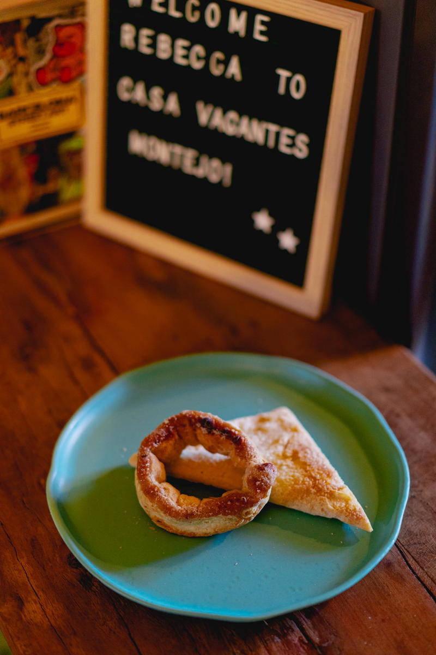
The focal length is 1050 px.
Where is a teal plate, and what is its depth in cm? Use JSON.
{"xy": [246, 551], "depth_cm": 62.3}
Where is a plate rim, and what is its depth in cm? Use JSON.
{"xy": [231, 615], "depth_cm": 58.9}
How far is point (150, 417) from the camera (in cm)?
70.5
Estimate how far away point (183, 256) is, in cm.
82.7
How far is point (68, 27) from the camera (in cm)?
77.7
